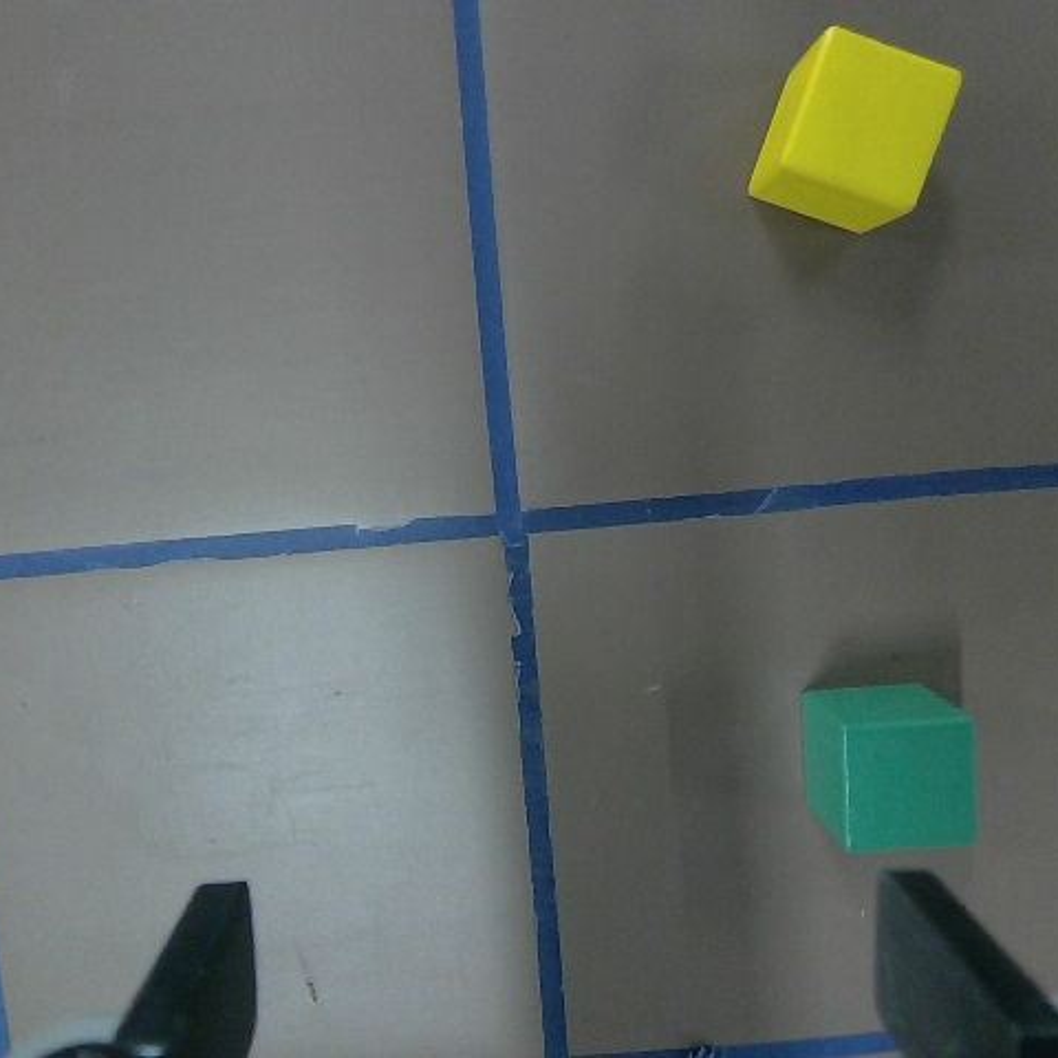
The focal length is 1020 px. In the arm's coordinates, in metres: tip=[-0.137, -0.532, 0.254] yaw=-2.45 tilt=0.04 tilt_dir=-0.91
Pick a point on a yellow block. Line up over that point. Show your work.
Yellow block: pixel (856, 131)
Where the gripper would land: (512, 627)
Offset right in the image ≈ 0.117 m
Offset up in the image ≈ 0.178 m
Image right, in the arm's axes = (cos(yaw), sin(yaw)) = (cos(-2.45), sin(-2.45)) = (-0.770, -0.638)
Image up, in the arm's axes = (-sin(yaw), cos(yaw)) = (0.638, -0.770)
Move = offset right × image right + offset up × image up = 0.117 × (-0.770, -0.638) + 0.178 × (0.638, -0.770) = (0.023, -0.212) m
New position = tip + move = (-0.137, -0.532) + (0.023, -0.212) = (-0.114, -0.744) m
Distance to move = √(0.023² + (-0.212)²) = 0.213 m
Lined up to begin with (within 0.02 m)? 0.213 ≥ 0.02, so no
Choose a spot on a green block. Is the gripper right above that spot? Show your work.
Green block: pixel (893, 765)
Where the gripper would land: (512, 627)
Offset right in the image ≈ 0.136 m
Offset up in the image ≈ -0.045 m
Image right, in the arm's axes = (cos(yaw), sin(yaw)) = (cos(-2.45), sin(-2.45)) = (-0.770, -0.638)
Image up, in the arm's axes = (-sin(yaw), cos(yaw)) = (0.638, -0.770)
Move = offset right × image right + offset up × image up = 0.136 × (-0.770, -0.638) + (-0.045) × (0.638, -0.770) = (-0.133, -0.052) m
New position = tip + move = (-0.137, -0.532) + (-0.133, -0.052) = (-0.270, -0.584) m
Distance to move = √((-0.133)² + (-0.052)²) = 0.143 m
Lined up (within 0.02 m)? 0.143 ≥ 0.02, so no
